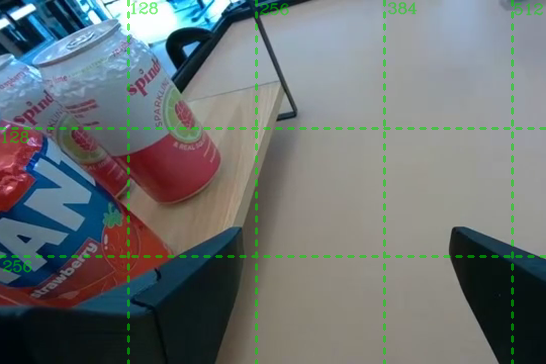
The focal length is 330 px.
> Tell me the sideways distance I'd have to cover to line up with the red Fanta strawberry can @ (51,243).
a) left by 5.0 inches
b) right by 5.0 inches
a
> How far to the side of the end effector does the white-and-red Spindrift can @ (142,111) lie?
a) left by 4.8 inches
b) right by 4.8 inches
a
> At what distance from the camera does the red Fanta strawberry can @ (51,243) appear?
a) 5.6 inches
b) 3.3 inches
a
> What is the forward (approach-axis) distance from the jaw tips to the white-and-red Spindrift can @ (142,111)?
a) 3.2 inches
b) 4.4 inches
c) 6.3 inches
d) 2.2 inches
b
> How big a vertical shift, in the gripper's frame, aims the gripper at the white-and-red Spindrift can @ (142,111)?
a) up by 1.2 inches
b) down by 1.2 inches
a
